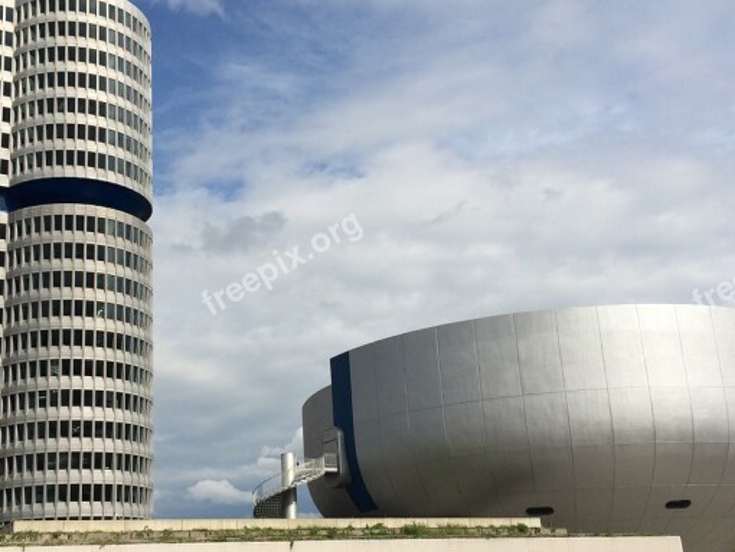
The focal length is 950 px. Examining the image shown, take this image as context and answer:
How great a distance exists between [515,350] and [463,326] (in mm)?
4207

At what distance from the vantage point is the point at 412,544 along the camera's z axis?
3763 centimetres

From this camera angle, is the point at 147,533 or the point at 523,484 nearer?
the point at 147,533

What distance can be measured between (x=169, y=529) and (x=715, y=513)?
45968mm

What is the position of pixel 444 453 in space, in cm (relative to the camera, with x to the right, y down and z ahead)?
(548, 1269, 6737)

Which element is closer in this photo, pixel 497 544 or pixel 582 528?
pixel 497 544

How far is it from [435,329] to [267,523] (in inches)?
1083

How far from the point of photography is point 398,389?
70.5 metres

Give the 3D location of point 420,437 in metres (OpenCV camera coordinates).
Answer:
(3.79, 11.72, 68.26)

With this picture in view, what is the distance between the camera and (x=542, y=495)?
218 ft

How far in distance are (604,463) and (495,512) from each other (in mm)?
9174

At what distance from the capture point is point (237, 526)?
4257cm

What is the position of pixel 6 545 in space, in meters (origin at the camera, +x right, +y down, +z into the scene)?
(-11.60, 8.67, 29.57)

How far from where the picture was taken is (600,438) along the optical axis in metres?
64.1

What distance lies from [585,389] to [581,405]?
3.67 ft

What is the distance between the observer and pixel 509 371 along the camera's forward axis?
6606 cm

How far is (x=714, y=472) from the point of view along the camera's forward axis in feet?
219

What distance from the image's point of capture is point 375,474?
7259 centimetres

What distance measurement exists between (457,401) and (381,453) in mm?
8017

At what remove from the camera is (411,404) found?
69.4 m

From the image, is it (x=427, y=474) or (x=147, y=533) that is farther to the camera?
(x=427, y=474)
